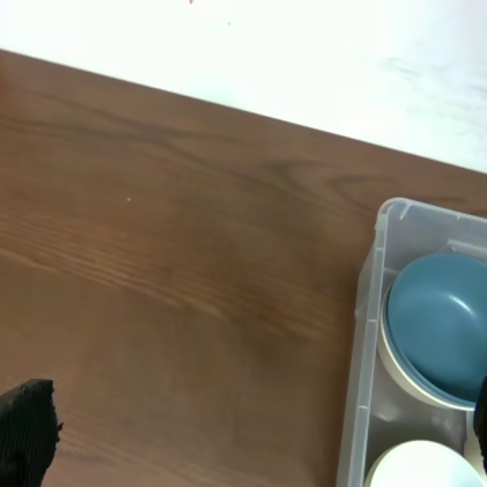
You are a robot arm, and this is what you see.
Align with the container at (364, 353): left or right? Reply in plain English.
From the hand's current position, the container at (364, 353) is to the right.

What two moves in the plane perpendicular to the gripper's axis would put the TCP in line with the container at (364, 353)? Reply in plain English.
To center the container at (364, 353) on the tool axis, the gripper moves 100 mm to the right and 198 mm down.

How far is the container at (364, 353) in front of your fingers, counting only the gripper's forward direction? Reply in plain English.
The approach-axis offset between the TCP and the container at (364, 353) is 249 mm.

